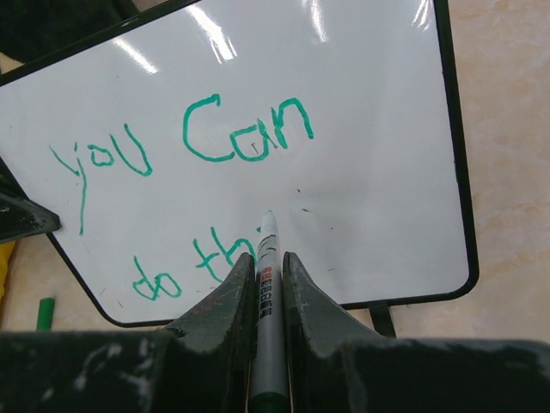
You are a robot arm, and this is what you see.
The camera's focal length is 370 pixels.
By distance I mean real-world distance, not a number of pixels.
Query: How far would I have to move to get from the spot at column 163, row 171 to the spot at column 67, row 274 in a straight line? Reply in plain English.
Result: Looks like 23.7 centimeters.
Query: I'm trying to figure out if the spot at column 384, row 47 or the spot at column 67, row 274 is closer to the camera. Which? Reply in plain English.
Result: The spot at column 384, row 47 is nearer.
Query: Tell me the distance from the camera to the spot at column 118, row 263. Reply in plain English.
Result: About 29.1 centimeters from the camera.
